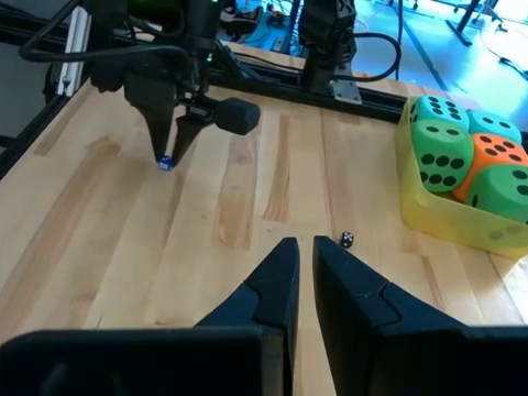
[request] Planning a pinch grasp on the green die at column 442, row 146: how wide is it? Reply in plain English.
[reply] 76 millimetres
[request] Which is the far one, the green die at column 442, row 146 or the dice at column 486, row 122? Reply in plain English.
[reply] The dice is more distant.
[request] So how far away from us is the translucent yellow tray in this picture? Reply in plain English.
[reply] About 451 millimetres from the camera.
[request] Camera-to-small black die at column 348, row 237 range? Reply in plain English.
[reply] It's 424 millimetres away.
